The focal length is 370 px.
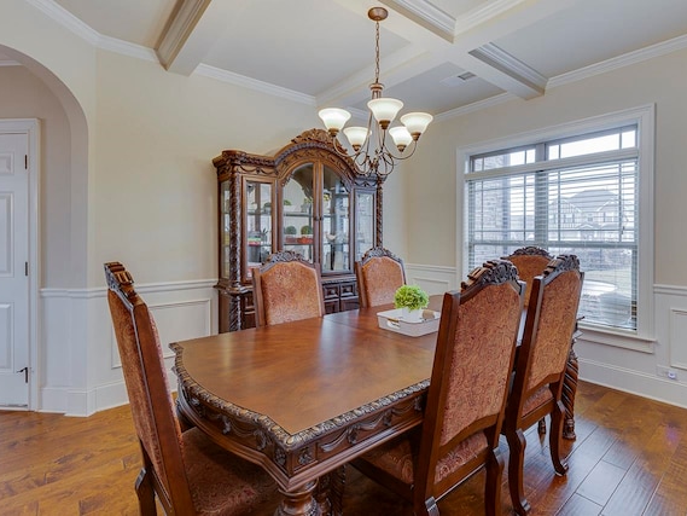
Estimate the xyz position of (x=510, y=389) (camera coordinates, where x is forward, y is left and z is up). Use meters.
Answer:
(1.70, -0.77, -0.61)

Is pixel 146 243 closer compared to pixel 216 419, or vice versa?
pixel 216 419

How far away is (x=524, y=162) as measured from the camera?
3.74 meters

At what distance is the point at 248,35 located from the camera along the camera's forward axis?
273 cm

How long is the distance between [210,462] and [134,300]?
0.67m

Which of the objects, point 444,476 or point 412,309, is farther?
point 412,309

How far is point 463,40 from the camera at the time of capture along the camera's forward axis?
250 centimetres

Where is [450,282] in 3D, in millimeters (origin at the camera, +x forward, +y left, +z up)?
(4309, -1255, -282)

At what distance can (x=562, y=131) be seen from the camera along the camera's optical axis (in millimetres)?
3338

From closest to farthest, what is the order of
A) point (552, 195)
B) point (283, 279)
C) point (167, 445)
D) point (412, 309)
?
point (167, 445)
point (412, 309)
point (283, 279)
point (552, 195)

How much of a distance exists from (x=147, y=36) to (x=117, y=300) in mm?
2443

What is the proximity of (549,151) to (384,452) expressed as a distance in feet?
10.9

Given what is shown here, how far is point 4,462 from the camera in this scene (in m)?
2.17

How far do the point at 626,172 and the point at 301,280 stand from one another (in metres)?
2.82

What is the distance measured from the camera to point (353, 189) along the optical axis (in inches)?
150

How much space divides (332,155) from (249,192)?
37.2 inches

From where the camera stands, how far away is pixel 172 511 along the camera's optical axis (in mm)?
1146

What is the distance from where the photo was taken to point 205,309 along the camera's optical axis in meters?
3.28

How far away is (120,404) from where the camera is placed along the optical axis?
2889 mm

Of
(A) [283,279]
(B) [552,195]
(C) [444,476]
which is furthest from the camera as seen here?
(B) [552,195]

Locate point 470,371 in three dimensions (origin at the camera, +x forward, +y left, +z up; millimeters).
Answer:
(1289, -443, -396)

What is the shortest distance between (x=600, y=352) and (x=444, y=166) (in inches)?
96.6

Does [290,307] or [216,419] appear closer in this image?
[216,419]
